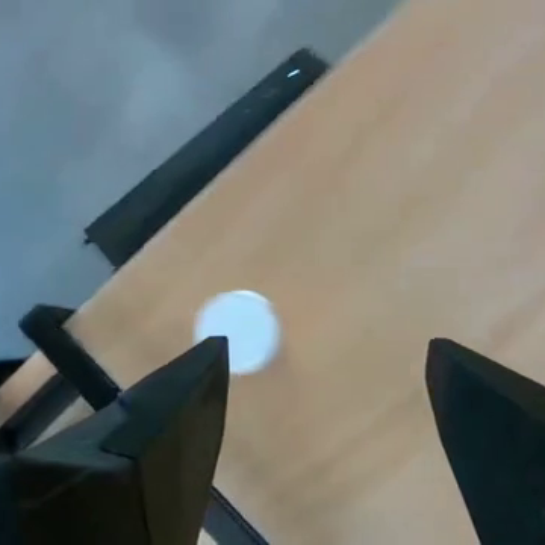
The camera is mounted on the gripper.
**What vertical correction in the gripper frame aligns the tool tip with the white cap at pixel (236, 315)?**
35 mm down

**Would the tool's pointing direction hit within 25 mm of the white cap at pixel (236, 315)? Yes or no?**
No

